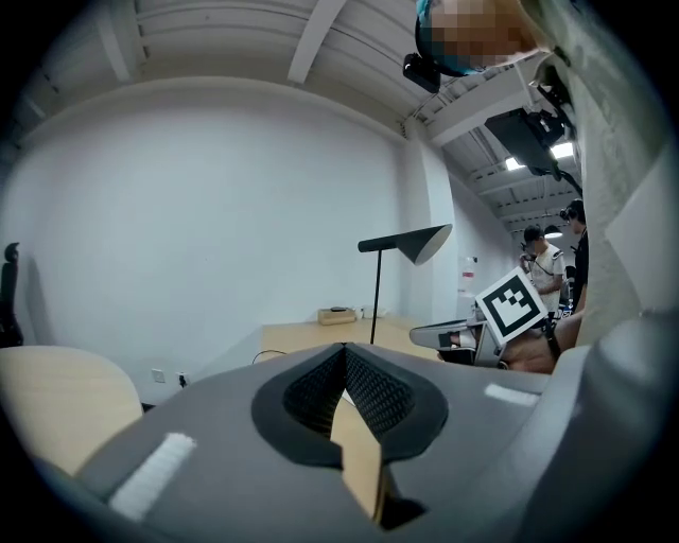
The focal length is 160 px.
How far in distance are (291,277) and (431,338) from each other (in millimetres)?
900

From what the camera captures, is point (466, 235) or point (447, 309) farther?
point (466, 235)

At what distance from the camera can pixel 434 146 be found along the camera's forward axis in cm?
147.3

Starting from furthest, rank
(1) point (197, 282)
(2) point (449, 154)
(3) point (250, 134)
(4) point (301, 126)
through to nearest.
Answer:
(2) point (449, 154), (4) point (301, 126), (3) point (250, 134), (1) point (197, 282)

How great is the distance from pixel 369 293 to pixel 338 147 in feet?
4.036

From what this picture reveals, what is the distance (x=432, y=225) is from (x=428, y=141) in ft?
3.631

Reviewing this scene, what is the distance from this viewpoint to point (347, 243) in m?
1.175

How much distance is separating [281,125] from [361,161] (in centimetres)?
71.1

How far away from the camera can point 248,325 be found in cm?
87.4

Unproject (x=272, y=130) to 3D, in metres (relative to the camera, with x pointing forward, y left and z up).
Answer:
(0.895, 0.481, 0.995)

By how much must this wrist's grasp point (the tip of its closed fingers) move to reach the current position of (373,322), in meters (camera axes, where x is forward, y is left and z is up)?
(0.442, -0.119, -0.145)

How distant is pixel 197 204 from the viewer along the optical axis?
72.8 cm

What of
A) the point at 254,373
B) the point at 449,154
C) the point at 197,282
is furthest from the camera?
the point at 449,154

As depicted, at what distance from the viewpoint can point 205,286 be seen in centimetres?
76.5

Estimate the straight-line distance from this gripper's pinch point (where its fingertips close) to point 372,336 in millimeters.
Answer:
498

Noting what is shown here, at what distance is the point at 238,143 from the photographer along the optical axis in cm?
80.4

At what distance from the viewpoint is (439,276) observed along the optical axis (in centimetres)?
133.6

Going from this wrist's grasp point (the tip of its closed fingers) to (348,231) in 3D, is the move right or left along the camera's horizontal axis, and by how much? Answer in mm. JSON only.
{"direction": "right", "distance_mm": 65}

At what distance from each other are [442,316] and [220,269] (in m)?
1.847

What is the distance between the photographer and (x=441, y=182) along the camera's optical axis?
1454mm

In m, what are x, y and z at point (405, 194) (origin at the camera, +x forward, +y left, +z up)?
(1.476, -0.683, 0.752)

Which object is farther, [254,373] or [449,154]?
[449,154]

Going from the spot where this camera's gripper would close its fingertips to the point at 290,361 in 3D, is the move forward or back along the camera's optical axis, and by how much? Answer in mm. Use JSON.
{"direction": "back", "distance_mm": 23}

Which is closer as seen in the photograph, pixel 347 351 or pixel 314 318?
pixel 347 351

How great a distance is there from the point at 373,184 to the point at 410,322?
1.171 metres

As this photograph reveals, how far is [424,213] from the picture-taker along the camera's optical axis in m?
1.354

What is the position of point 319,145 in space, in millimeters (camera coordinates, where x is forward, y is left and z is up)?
(1064, 147, 956)
